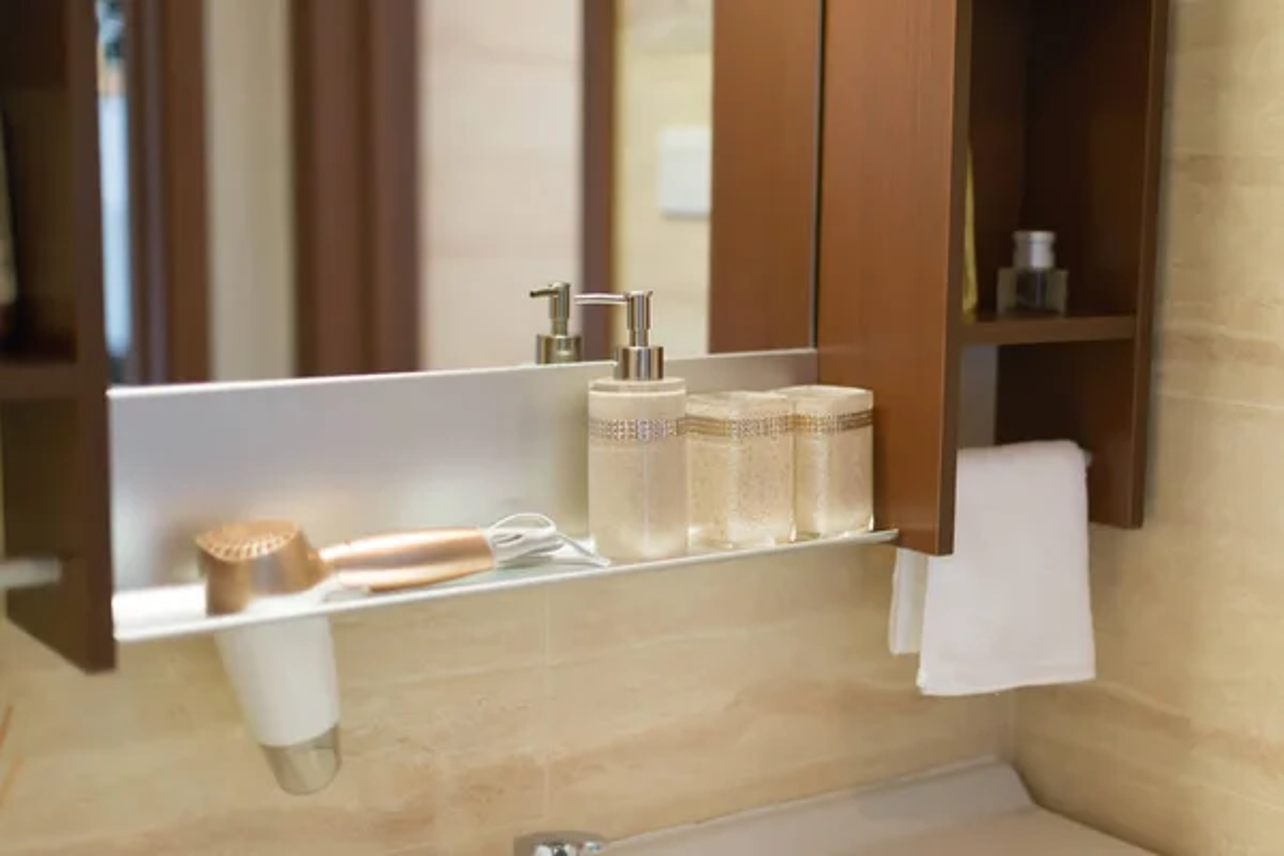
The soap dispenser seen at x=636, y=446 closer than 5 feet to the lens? no
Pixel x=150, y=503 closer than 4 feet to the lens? no
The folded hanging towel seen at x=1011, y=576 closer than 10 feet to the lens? yes
